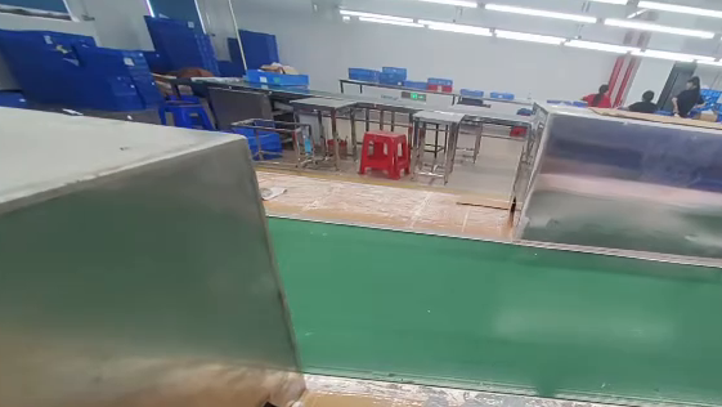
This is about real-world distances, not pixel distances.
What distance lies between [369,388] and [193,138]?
41.6cm

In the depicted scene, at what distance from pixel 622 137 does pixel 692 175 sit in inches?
8.55

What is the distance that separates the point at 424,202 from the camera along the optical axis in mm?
1289

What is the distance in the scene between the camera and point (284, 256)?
139.3 cm

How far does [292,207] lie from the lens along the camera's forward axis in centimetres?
125.5

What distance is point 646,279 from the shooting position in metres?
0.858

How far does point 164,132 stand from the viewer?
333 mm

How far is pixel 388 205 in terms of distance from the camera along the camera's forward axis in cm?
127.1

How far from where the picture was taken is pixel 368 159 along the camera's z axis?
4.429m

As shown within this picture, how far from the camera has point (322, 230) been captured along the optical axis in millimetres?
1232

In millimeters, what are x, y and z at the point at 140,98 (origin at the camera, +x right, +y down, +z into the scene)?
(-2707, -1657, 6957)

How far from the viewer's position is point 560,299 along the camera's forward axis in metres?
1.028

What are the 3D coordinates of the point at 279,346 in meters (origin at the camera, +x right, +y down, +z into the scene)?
(-0.087, 0.195, 0.426)

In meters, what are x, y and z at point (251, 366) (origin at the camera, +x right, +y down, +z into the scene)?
(-0.101, 0.196, 0.374)
